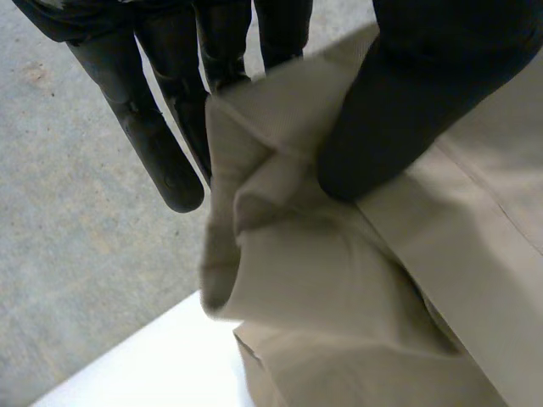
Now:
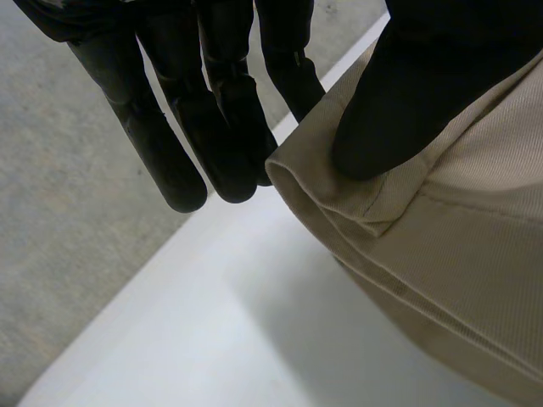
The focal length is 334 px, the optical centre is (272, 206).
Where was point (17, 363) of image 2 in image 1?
[27, 379]
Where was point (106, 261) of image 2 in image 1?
[128, 304]
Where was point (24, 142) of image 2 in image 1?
[92, 191]
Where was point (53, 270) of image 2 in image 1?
[82, 302]
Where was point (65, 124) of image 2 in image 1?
[128, 182]
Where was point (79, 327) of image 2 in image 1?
[87, 359]
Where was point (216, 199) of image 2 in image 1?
hidden
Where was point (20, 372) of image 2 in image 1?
[27, 388]
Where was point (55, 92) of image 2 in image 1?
[128, 156]
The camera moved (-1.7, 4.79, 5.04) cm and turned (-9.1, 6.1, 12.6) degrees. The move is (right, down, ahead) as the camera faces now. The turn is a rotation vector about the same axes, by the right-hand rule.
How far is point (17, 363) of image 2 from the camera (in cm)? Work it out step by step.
In image 1: (27, 379)
Lens distortion: small
Corrected for the turn = (27, 379) rotated by (9.1, -6.1, -12.6) degrees = (31, 379)
Disparity in y = 379 − 363 = 16 px
Pixels from centre = 379 − 206 = 173 px
Depth = (focal length × move down − pixels from centre × move ahead) ÷ disparity = (334 × 4.79 − 173 × 5.04) ÷ 16 = (1599.86 − 871.92) ÷ 16 = 727.94 ÷ 16 = 45.5 cm
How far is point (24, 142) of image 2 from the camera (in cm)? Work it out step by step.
In image 1: (92, 191)
Lens distortion: small
Corrected for the turn = (92, 191) rotated by (9.1, -6.1, -12.6) degrees = (36, 182)
Disparity in y = 182 − 142 = 40 px
Pixels from centre = 182 − 206 = -24 px
Depth = (focal length × move down − pixels from centre × move ahead) ÷ disparity = (334 × 4.79 − (-24) × 5.04) ÷ 40 = (1599.86 − (-120.96)) ÷ 40 = 1720.82 ÷ 40 = 43.0 cm
